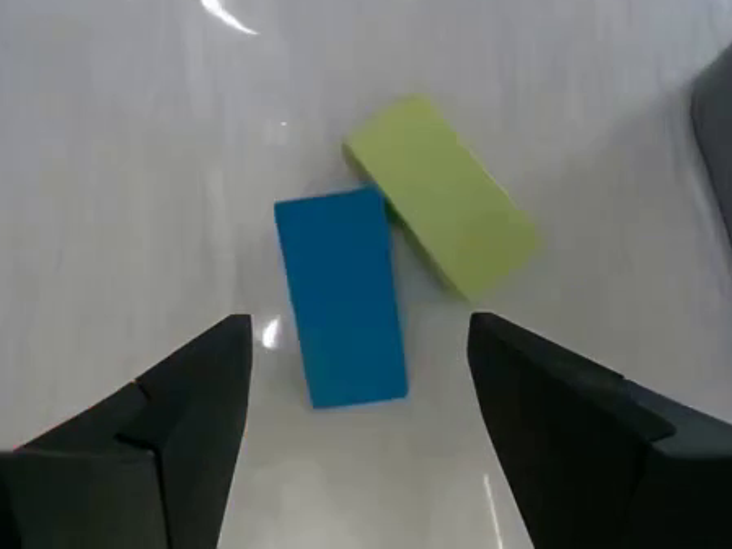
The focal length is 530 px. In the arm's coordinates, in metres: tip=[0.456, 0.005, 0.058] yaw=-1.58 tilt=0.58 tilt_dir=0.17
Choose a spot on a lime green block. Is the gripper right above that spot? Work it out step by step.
Lime green block: pixel (440, 194)
Where the gripper would land: (378, 352)
Offset right in the picture ≈ 0.019 m
Offset up in the picture ≈ 0.044 m
Picture right, in the arm's axes = (cos(yaw), sin(yaw)) = (cos(-1.58), sin(-1.58)) = (-0.009, -1.000)
Picture up, in the arm's axes = (-sin(yaw), cos(yaw)) = (1.000, -0.009)
Move = offset right × picture right + offset up × picture up = 0.019 × (-0.009, -1.000) + 0.044 × (1.000, -0.009) = (0.044, -0.019) m
Goal = tip + move = (0.456, 0.005) + (0.044, -0.019) = (0.500, -0.014) m
Distance to move = √(0.044² + (-0.019)²) = 0.048 m
Lined up (within 0.02 m)? 0.048 ≥ 0.02, so no
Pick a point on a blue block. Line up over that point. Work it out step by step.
Blue block: pixel (341, 320)
Where the gripper would land: (378, 352)
Offset right in the picture ≈ -0.010 m
Offset up in the picture ≈ 0.009 m
Picture right, in the arm's axes = (cos(yaw), sin(yaw)) = (cos(-1.58), sin(-1.58)) = (-0.009, -1.000)
Picture up, in the arm's axes = (-sin(yaw), cos(yaw)) = (1.000, -0.009)
Move = offset right × picture right + offset up × picture up = -0.010 × (-0.009, -1.000) + 0.009 × (1.000, -0.009) = (0.009, 0.010) m
Goal = tip + move = (0.456, 0.005) + (0.009, 0.010) = (0.465, 0.015) m
Distance to move = √(0.009² + 0.010²) = 0.013 m
Lined up before the move (within 0.02 m)? 0.013 < 0.02, so yes
